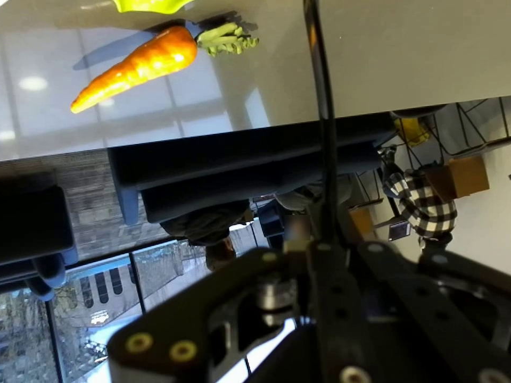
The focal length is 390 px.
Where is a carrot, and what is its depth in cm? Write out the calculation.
Pixel: (167, 53)
Endpoints: (76, 98), (194, 39)
Apparent span = sqrt((194 - 76)^2 + (98 - 39)^2) = 132 px
Real span: about 12.9 cm
Distance from the camera = focal length * real span / apparent span = 390 * 12.9 / 132 = 38.1 cm
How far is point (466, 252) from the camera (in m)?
3.979
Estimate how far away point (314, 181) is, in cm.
231.3
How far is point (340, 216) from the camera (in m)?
0.153
